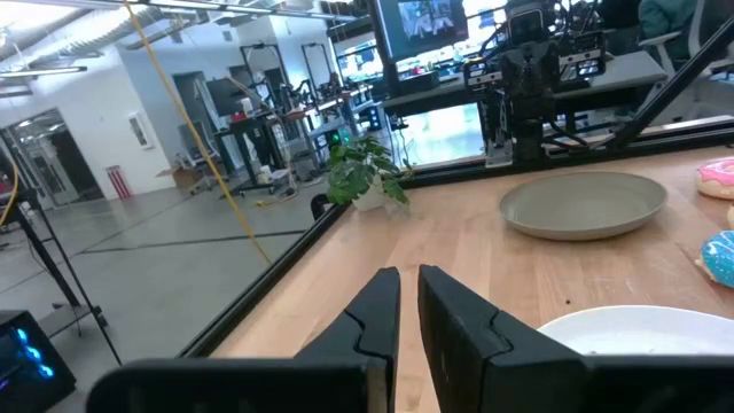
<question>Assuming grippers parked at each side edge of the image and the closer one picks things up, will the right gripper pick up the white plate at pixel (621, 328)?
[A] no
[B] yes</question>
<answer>[B] yes</answer>
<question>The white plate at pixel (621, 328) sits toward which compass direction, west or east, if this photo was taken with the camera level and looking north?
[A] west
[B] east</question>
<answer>[B] east</answer>
